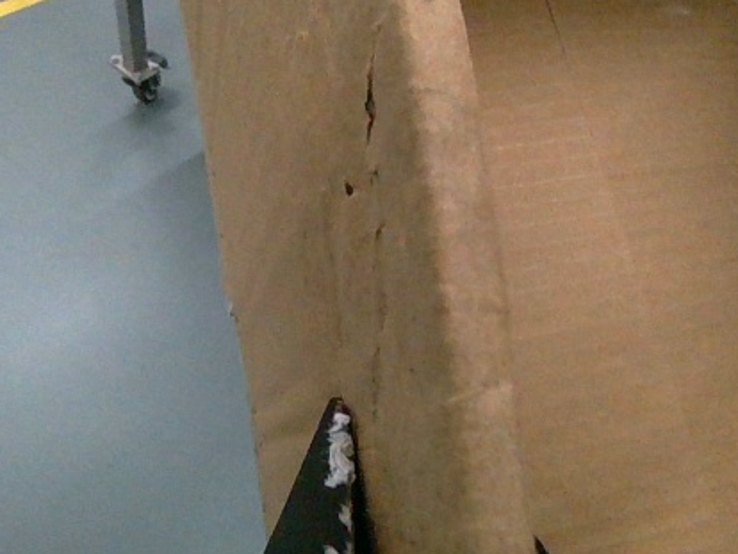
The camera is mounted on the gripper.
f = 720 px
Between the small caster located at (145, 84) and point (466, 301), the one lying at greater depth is the small caster located at (145, 84).
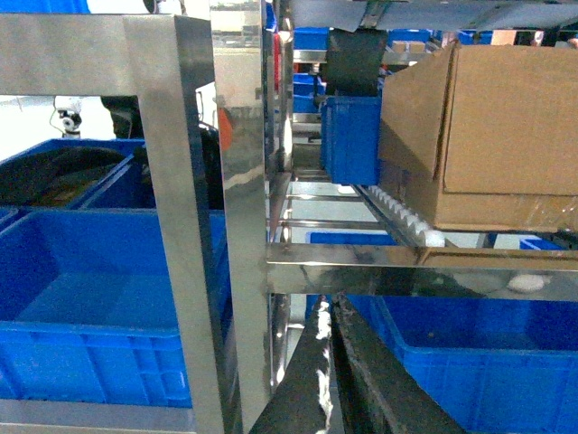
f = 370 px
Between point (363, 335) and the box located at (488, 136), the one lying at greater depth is the box located at (488, 136).
